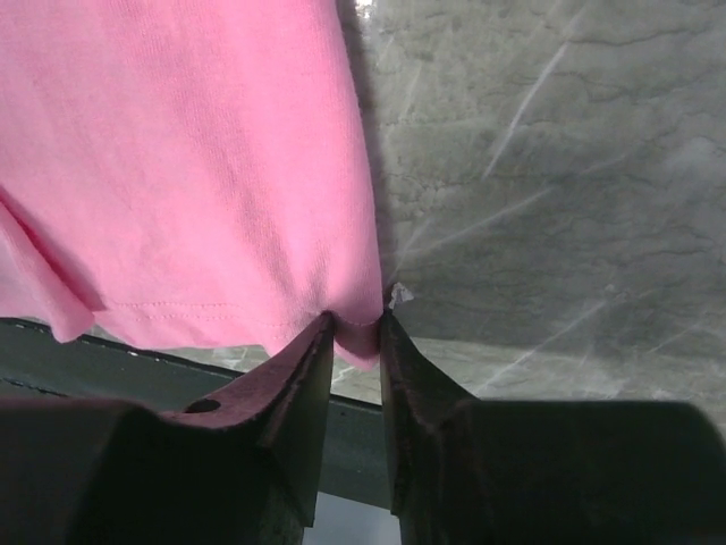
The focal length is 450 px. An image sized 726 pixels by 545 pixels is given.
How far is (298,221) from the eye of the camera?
12.4 cm

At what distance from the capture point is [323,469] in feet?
0.823

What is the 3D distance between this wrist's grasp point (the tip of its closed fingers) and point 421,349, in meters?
0.025

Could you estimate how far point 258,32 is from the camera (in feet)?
0.296

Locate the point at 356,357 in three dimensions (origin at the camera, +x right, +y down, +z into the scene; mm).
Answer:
(-5, 31, 159)

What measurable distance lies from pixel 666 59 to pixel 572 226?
0.129 feet

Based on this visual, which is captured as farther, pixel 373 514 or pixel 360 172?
pixel 373 514

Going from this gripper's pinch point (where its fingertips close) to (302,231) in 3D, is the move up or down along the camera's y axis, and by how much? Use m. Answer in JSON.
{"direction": "up", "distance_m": 0.029}

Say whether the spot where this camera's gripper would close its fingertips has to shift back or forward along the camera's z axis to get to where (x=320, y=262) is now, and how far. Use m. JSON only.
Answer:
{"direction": "back", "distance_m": 0.019}

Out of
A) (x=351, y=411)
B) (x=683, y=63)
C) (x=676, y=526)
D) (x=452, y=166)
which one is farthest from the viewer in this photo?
(x=351, y=411)

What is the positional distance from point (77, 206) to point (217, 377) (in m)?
0.100

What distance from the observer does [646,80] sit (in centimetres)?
8.1

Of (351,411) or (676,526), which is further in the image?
(351,411)

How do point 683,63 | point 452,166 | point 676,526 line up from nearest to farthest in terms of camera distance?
1. point 676,526
2. point 683,63
3. point 452,166

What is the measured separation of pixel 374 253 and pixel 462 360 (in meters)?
0.056

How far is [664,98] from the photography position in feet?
0.271

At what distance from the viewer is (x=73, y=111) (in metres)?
0.114

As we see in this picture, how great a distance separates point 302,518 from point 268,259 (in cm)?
7.1

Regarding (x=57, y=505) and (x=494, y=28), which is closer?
(x=57, y=505)

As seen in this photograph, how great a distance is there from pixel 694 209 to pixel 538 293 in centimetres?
4.2

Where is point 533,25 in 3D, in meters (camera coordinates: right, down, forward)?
(0.029, -0.044, 0.080)

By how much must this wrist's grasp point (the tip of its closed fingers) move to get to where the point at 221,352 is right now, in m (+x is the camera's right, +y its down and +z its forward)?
(-0.060, 0.017, 0.043)

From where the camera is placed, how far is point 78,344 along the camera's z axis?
0.218 m

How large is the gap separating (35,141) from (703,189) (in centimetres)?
16.7

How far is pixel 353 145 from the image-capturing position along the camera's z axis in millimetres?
102

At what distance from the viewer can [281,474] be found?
0.243 ft

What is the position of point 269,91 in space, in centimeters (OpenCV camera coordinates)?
(-2.3, -4.0, 9.9)
